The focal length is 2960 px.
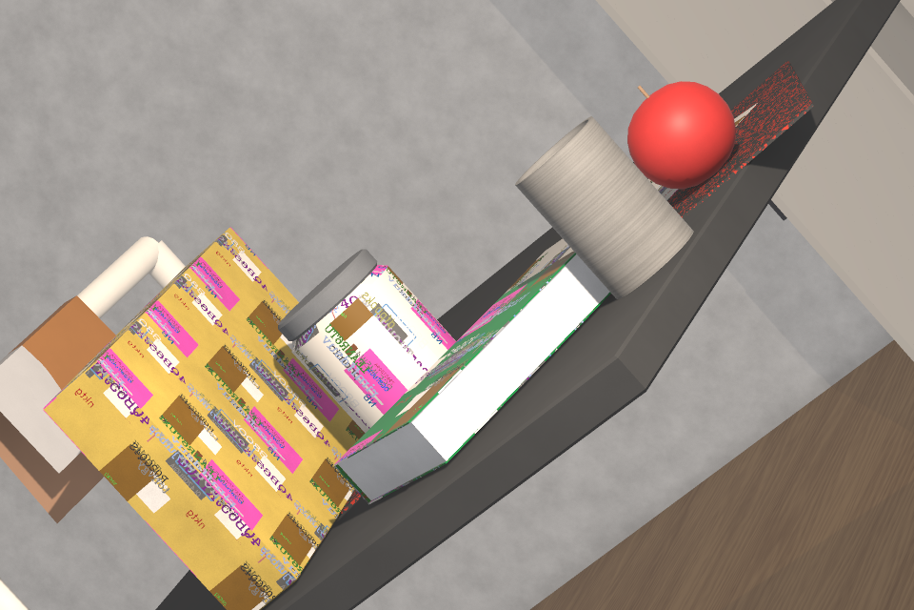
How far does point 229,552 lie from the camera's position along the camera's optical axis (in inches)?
74.76

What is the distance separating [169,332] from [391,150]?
3.357 m

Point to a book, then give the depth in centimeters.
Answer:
(472, 378), 185.6 centimeters

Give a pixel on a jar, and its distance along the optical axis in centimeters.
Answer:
(365, 337), 200.2 centimeters

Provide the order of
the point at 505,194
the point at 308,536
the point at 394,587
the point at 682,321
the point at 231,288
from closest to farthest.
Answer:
the point at 682,321 → the point at 308,536 → the point at 231,288 → the point at 505,194 → the point at 394,587

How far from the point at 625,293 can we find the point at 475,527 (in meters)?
3.715

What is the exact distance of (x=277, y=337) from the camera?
2.111 metres

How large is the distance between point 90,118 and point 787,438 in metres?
1.413

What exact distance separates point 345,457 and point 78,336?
362 mm

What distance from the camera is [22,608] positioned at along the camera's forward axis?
205.2 cm

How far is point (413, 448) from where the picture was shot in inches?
72.84

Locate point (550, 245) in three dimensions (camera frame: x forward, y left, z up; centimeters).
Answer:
(242.7, -7.7, 4.9)

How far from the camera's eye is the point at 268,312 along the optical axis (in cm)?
212.8

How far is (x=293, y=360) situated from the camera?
2.107 metres

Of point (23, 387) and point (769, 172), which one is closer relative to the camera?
point (769, 172)

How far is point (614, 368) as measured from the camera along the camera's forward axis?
1.707m

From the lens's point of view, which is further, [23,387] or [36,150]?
[36,150]

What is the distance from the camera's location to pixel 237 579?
190.4 centimetres

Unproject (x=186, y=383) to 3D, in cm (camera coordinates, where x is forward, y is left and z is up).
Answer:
(195.4, 17.9, -5.2)
